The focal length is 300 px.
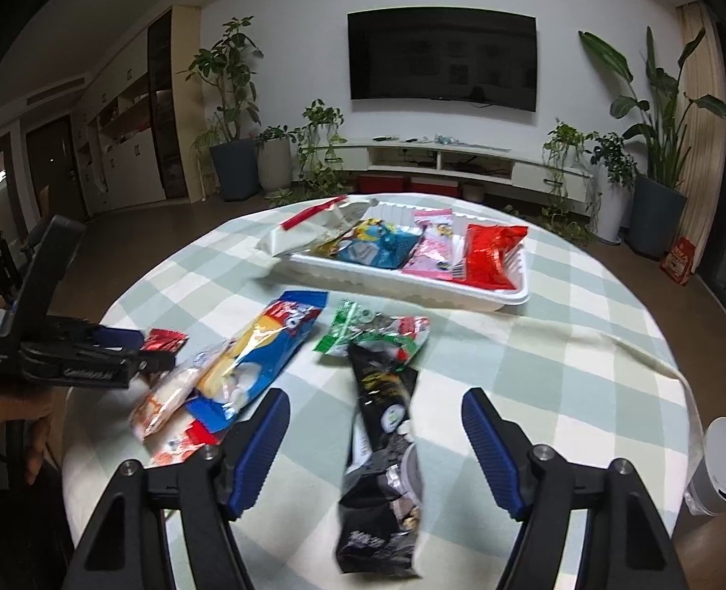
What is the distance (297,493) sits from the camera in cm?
13.1

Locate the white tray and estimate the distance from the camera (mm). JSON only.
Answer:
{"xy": [398, 288], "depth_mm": 263}

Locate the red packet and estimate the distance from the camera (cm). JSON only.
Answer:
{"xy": [165, 340], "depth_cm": 22.4}

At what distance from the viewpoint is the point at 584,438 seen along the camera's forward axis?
0.464 ft

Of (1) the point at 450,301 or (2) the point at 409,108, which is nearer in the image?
(1) the point at 450,301

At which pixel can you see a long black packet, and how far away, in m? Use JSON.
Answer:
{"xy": [384, 445], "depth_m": 0.135}

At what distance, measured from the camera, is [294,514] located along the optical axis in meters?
0.122

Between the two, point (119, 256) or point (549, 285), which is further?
point (119, 256)

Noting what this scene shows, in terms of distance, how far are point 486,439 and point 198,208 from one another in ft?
9.485

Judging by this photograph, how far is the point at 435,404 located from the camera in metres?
0.181

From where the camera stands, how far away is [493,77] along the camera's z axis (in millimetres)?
1500

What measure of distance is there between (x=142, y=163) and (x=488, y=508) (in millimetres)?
3872

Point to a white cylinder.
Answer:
(725,460)

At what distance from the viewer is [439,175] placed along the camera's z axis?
1901mm

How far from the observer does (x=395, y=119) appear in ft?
6.340

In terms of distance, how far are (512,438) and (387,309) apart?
0.611 ft

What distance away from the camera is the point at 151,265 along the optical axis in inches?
60.47

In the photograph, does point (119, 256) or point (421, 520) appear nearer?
point (421, 520)

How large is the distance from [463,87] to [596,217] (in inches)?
48.88

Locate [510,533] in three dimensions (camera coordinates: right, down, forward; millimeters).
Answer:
(75, 122, 104)

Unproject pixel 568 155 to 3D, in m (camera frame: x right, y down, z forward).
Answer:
(1.274, -0.906, 1.427)
